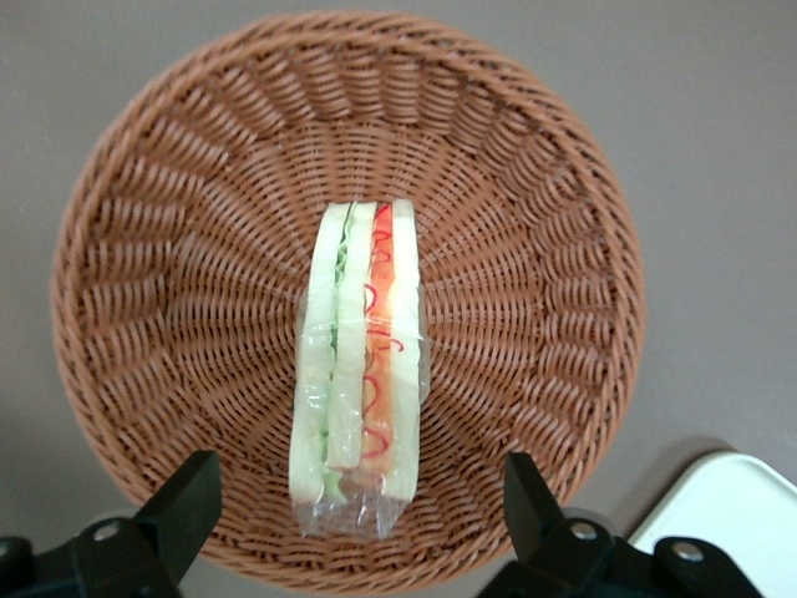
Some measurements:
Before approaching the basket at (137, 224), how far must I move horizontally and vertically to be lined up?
Left 12.5 centimetres, up 7.9 centimetres.
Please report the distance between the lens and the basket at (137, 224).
25.1 centimetres.
